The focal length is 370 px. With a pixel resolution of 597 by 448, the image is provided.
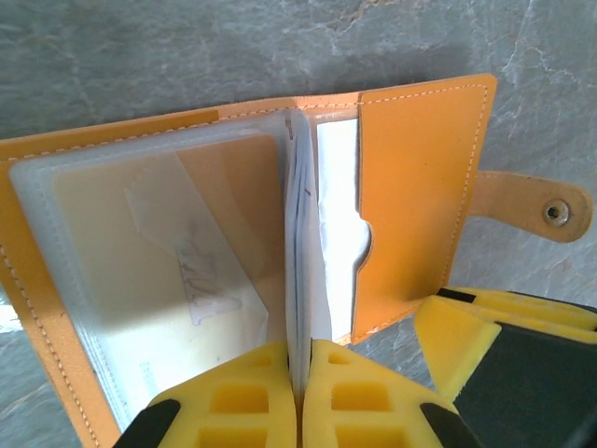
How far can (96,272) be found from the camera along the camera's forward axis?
0.094 meters

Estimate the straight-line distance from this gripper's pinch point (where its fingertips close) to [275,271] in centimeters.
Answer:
3.3

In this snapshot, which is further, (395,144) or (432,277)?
(432,277)

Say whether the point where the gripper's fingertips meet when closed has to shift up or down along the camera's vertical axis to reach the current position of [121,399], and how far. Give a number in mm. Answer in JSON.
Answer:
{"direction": "down", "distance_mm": 19}

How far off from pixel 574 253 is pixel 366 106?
242 mm

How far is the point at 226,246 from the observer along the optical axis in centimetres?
10.8

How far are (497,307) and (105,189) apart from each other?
15.5 centimetres

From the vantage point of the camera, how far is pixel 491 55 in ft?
0.482

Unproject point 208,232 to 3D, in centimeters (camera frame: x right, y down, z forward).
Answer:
(-2.4, 0.2, 10.4)

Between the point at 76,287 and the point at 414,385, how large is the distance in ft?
0.273

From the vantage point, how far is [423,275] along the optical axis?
6.34 inches

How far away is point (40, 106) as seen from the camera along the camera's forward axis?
81 mm

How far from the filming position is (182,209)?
0.322 ft

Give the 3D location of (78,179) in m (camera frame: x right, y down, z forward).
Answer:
(-0.050, -0.010, 0.085)

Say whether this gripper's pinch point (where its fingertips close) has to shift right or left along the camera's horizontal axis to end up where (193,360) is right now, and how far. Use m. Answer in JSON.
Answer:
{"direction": "left", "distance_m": 0.033}

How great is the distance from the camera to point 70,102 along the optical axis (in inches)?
3.28

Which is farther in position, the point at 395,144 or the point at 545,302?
the point at 545,302

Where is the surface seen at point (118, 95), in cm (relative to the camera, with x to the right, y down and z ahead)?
(-4.2, -3.1, 8.7)

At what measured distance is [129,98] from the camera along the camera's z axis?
8.9cm

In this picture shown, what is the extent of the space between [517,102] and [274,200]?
0.131 metres

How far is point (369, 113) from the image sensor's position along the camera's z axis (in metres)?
0.114

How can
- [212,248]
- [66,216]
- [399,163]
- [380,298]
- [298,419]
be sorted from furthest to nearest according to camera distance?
1. [380,298]
2. [399,163]
3. [212,248]
4. [66,216]
5. [298,419]

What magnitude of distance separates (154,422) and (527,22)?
0.622ft

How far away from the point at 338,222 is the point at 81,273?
78 millimetres

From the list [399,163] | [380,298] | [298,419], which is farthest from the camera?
[380,298]

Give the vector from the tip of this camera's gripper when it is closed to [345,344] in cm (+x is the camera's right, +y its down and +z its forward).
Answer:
(2.2, 1.9, 7.1)

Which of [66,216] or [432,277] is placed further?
[432,277]
